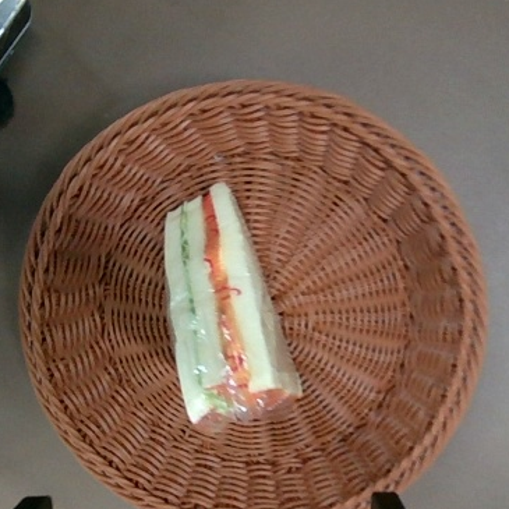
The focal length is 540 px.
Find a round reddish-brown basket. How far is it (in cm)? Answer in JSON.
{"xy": [363, 241], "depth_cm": 36.2}
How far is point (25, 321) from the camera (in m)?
0.343
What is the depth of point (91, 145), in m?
0.320
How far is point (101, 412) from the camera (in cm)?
37.8
